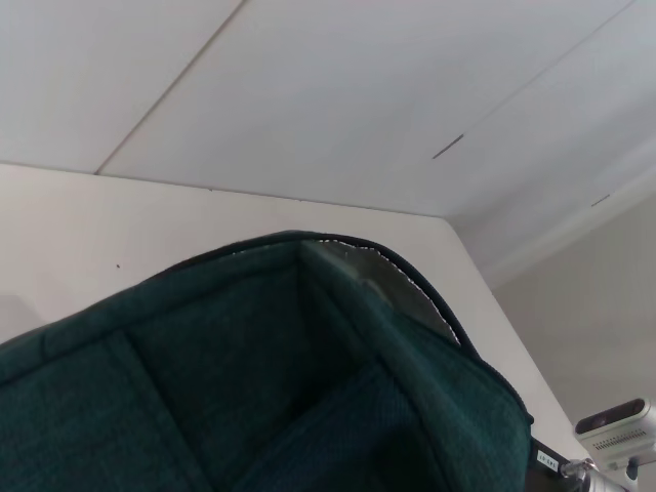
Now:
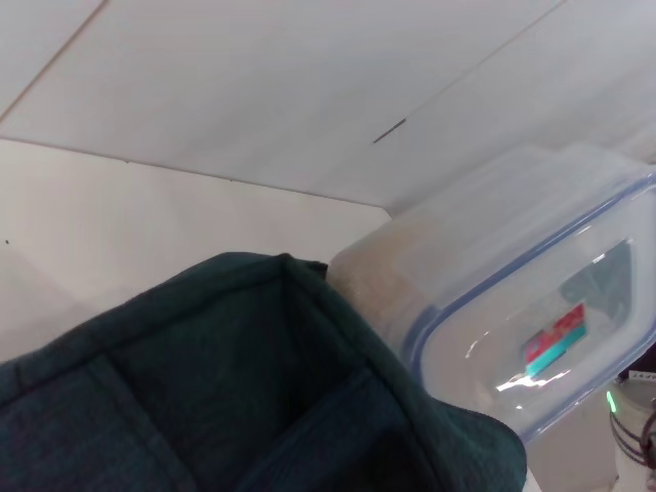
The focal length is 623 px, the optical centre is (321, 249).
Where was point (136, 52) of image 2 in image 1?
[221, 97]
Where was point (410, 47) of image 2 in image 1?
[464, 71]
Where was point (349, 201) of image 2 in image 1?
[409, 213]
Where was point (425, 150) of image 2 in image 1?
[483, 161]
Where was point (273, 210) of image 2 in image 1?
[339, 226]
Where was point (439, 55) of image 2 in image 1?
[492, 75]
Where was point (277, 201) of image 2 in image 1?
[342, 217]
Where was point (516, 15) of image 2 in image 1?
[565, 34]
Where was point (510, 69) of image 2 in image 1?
[564, 81]
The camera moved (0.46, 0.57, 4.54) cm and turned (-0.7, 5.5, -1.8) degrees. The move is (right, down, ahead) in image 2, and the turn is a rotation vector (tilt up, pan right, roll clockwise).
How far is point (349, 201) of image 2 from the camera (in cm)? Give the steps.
Same point in image 1: (409, 213)
Lens distortion: small
With the camera's turn undone = (409, 213) rotated by (0.7, -5.5, 1.8) degrees = (350, 208)
Parallax in y = 208 - 201 = 7 px, too small to triangulate
Estimated depth ≈ 83.2 cm
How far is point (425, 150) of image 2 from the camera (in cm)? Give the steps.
Same point in image 1: (483, 161)
Lens distortion: small
With the camera's turn undone = (483, 161) rotated by (0.7, -5.5, 1.8) degrees = (423, 159)
Parallax in y = 159 - 150 = 9 px, too small to triangulate
Estimated depth ≈ 78.1 cm
